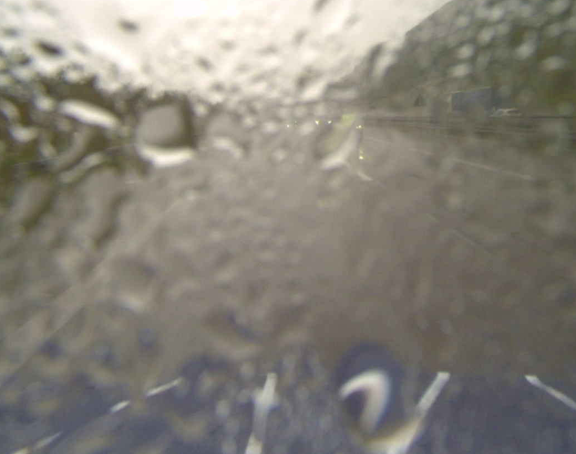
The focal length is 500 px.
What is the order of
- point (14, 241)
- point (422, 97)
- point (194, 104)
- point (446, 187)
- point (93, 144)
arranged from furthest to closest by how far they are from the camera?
point (194, 104) > point (422, 97) > point (93, 144) > point (446, 187) > point (14, 241)

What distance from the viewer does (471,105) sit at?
6004cm

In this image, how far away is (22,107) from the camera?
2333cm

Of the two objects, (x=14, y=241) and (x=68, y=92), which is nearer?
(x=14, y=241)

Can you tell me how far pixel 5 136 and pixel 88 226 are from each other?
13570mm

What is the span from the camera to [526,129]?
72.4 feet

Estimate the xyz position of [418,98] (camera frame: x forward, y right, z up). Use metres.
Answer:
(39.34, 10.37, 10.42)

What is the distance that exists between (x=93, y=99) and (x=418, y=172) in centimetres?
2737

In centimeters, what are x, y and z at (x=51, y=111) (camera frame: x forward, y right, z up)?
(2515, -1238, 603)

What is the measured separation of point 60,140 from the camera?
21.8 metres

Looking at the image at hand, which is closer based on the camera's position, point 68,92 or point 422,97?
point 68,92

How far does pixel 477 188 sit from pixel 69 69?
25591mm

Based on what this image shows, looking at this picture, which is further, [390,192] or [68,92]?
[68,92]

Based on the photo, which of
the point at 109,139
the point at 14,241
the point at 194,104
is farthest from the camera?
the point at 194,104

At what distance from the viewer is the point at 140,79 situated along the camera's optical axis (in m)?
43.1

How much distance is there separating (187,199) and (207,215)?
2.52 m

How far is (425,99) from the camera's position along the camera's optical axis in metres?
39.5

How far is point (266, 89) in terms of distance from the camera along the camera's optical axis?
3365mm

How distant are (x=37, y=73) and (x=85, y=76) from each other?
6902 mm

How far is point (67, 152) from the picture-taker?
2115 centimetres

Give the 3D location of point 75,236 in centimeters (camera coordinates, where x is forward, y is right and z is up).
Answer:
(746, -314, -9)

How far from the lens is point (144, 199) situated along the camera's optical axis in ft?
35.4

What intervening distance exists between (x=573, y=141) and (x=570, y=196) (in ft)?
32.3
